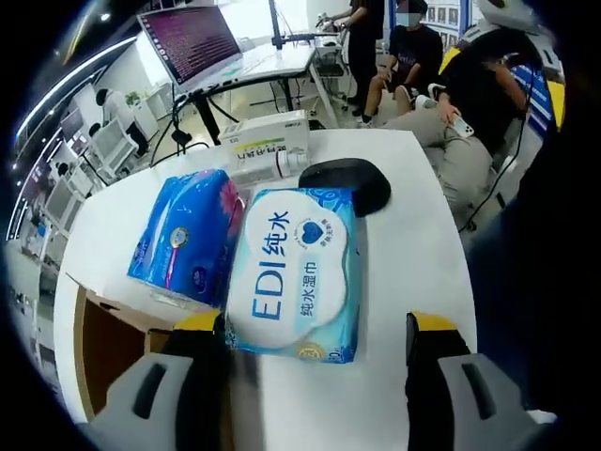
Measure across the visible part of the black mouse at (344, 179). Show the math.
Real size ≈ 9.1 cm
Opposite edges: (314, 164), (387, 201)
Size in the image = √((387 − 314)² + (201 − 164)²) = 82 px
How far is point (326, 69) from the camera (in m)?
1.432
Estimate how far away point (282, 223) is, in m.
0.137
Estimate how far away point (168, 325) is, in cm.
16.0
